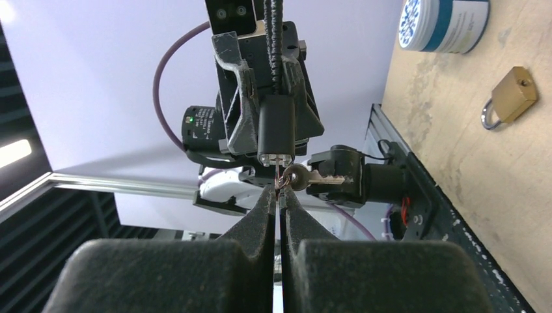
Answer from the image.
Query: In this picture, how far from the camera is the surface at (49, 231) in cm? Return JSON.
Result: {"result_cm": 231.4}
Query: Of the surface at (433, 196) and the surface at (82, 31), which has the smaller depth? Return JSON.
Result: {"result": "surface at (433, 196)"}
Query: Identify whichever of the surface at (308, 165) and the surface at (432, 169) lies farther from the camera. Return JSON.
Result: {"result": "surface at (308, 165)"}
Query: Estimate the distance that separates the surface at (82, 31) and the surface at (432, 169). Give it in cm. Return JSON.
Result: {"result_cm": 78.9}
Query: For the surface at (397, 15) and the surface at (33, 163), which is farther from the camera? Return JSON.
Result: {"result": "surface at (33, 163)"}
